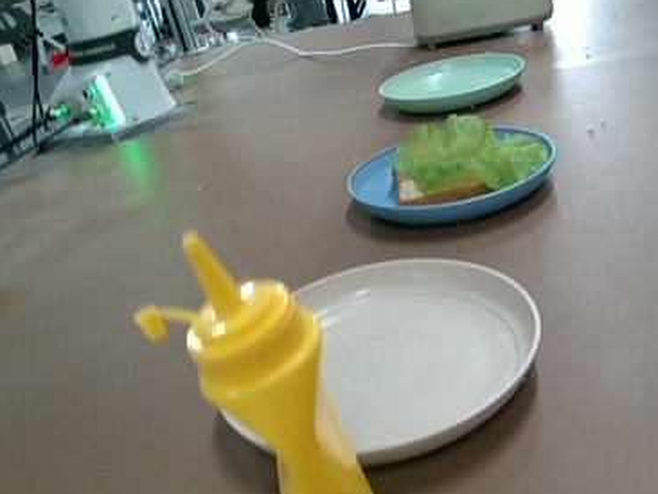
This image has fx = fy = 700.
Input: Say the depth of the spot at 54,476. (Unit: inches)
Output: Roughly 16.4 in from the viewpoint.
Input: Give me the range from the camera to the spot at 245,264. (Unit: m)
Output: Depth: 0.620 m.
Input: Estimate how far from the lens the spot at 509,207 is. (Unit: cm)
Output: It's 60.1 cm away.
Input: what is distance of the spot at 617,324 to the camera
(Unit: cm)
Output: About 41.2 cm from the camera.
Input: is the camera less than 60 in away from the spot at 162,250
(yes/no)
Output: Yes.
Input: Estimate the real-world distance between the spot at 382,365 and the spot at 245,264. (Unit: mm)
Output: Somewhere around 229 mm.
